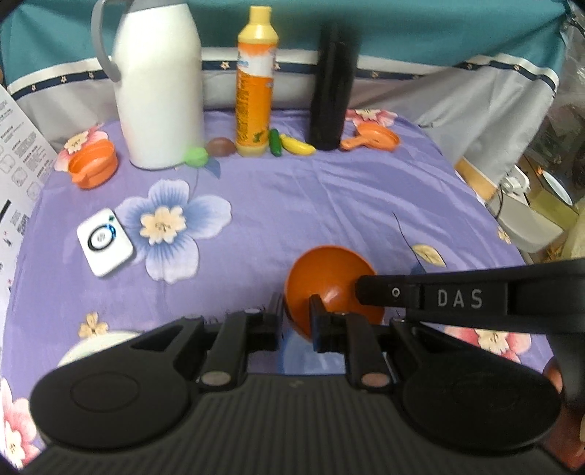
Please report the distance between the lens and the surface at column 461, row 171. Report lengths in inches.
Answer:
22.7 in.
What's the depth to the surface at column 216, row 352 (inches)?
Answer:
2.8 in.
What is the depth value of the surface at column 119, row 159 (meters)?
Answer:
0.392 m.
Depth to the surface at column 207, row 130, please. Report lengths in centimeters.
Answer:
45.4 cm.
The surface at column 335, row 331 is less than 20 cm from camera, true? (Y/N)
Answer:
Y.
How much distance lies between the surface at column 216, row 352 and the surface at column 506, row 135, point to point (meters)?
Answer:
0.709 m.
